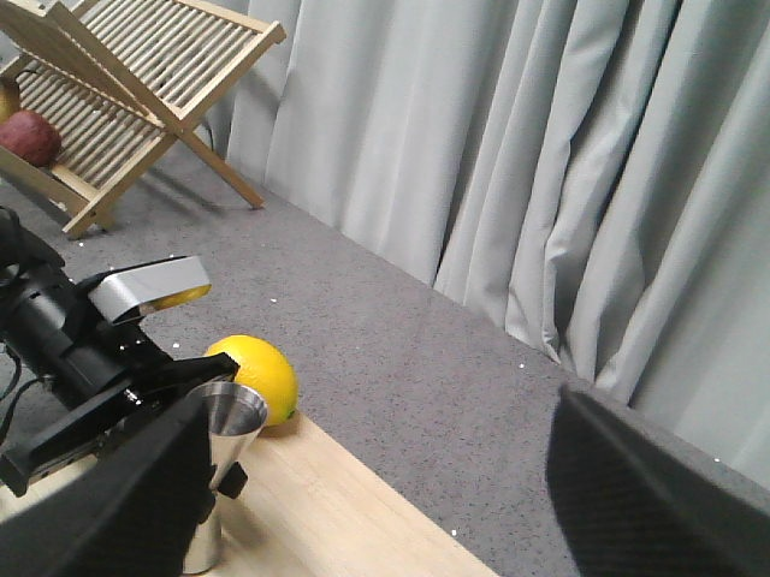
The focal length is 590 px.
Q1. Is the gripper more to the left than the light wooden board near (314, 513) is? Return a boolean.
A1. false

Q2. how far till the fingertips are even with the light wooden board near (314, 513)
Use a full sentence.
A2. The forward offset of the light wooden board near (314, 513) from the gripper's fingertips along the tool axis is 24.1 cm.

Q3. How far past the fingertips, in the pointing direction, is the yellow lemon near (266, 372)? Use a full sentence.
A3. The gripper's remaining advance to be level with the yellow lemon near (266, 372) is 30.9 cm.

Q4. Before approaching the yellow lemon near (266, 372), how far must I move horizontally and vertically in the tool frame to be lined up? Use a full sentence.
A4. In gripper coordinates, pointing the fingers straight at the yellow lemon near (266, 372) calls for a shift of 9.2 cm to the left and 16.2 cm down.

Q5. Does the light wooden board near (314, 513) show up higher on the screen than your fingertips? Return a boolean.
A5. False.

